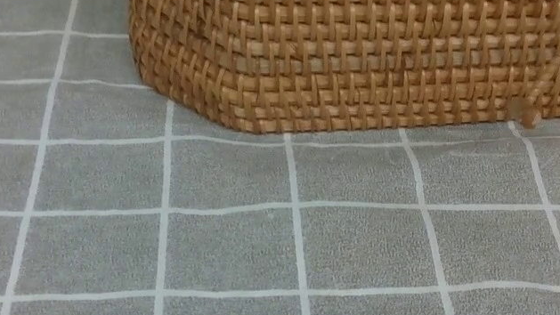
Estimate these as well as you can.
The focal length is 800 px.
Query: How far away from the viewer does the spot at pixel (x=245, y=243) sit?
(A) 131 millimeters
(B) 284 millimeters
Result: B
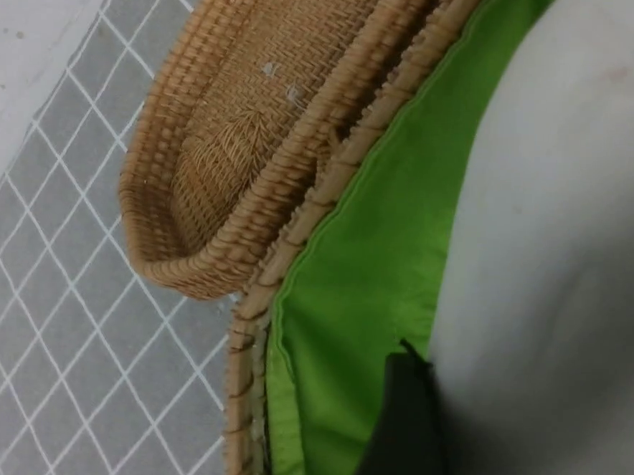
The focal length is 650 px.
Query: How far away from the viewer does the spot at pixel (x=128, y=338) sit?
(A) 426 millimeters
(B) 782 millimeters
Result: A
